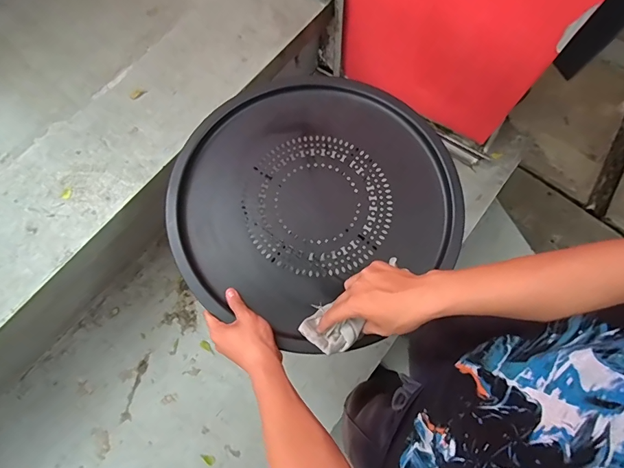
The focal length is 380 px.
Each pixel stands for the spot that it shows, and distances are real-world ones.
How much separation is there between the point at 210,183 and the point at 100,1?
0.73m

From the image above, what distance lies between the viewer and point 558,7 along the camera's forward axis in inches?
31.02

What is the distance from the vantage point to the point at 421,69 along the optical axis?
3.571 feet

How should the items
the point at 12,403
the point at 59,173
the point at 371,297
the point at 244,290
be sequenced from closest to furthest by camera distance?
the point at 371,297
the point at 244,290
the point at 59,173
the point at 12,403

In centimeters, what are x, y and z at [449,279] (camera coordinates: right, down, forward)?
(15.2, 5.0, 42.3)

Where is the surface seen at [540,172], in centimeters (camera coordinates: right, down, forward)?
(103.6, -27.8, 174.0)

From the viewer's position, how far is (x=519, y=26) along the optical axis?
2.837ft

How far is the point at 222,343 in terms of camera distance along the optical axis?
0.51 m

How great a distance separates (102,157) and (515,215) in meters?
1.60

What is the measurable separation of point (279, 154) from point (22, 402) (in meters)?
0.93

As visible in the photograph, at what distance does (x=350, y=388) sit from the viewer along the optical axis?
1.00 metres

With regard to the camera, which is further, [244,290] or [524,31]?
[524,31]

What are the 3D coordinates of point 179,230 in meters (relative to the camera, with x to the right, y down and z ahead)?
(-0.199, -0.005, 0.577)

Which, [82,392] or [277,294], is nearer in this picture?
[277,294]

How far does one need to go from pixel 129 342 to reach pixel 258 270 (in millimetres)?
641

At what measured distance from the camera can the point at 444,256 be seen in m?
0.61

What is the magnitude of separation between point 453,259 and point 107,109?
0.81m

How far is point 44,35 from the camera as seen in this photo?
922 millimetres

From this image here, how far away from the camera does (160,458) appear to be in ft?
3.10

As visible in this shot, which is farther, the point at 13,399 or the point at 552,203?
the point at 552,203

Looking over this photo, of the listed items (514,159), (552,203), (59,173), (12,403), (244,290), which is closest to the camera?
(244,290)

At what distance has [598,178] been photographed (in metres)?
1.74

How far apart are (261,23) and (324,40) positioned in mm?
283
